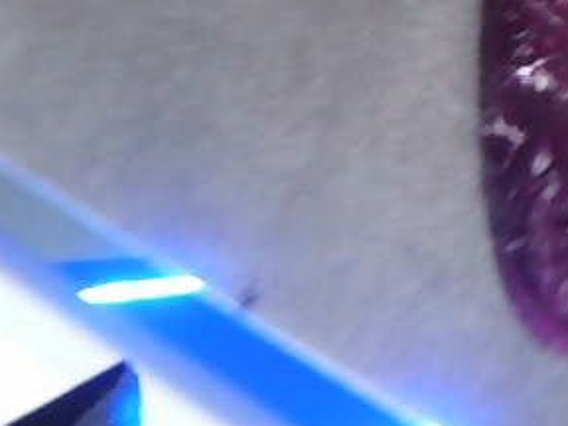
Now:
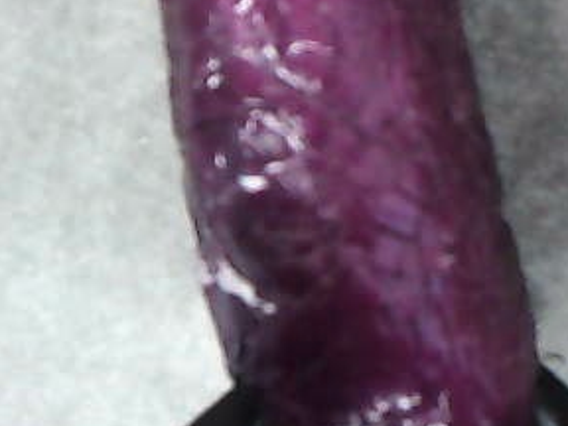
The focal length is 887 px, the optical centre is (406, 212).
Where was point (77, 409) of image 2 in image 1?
[354, 266]
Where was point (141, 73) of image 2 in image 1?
[434, 52]
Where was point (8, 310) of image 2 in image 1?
[325, 196]
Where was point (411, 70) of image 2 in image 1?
out of view
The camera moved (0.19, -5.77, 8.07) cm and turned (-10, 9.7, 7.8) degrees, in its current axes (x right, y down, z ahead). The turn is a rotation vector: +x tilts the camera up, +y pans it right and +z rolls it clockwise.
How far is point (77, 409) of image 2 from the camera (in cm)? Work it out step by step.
Same point in image 1: (354, 266)
Lens distortion: small
With the camera's turn undone = (354, 266) rotated by (10, -9.7, -7.8) degrees = (197, 127)
Disparity in y = 127 - 409 = -282 px
Pixels from centre = 127 - 212 = -85 px
Depth = (focal length * move down - pixels from centre * move ahead) / disparity = (887 * (-5.77) - (-85) * 8.07) / (-282) = (-5117.99 - (-685.95)) / (-282) = -4432.04 / (-282) = 15.7 cm
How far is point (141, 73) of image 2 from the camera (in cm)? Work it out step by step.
Same point in image 1: (434, 52)
Lens distortion: small
With the camera's turn undone = (434, 52) rotated by (10, -9.7, -7.8) degrees = (246, -109)
Disparity in y = -109 - 73 = -182 px
Pixels from centre = -109 - 212 = -321 px
Depth = (focal length * move down - pixels from centre * move ahead) / disparity = (887 * (-5.77) - (-321) * 8.07) / (-182) = (-5117.99 - (-2590.47)) / (-182) = -2527.52 / (-182) = 13.9 cm
